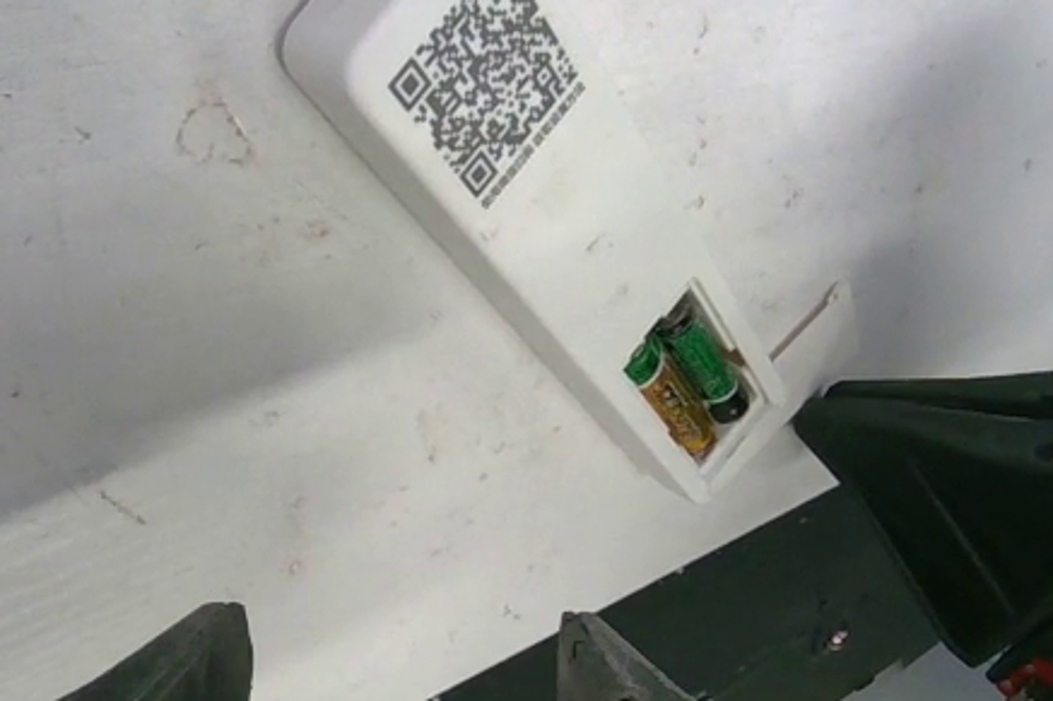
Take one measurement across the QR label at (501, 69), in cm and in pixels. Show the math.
True size: about 2.5 cm
Edges: (436, 147), (543, 20)
Size in pixels = sqrt((543 - 436)^2 + (147 - 20)^2) = 166 px
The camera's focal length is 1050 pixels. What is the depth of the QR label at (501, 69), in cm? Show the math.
Depth = focal length * true size / size in pixels = 1050 * 2.5 / 166 = 15.8 cm
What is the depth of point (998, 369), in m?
0.365
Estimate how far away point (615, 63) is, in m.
0.194
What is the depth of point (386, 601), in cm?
23.2
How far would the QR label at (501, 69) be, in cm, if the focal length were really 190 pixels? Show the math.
Depth = focal length * true size / size in pixels = 190 * 2.5 / 166 = 2.9 cm
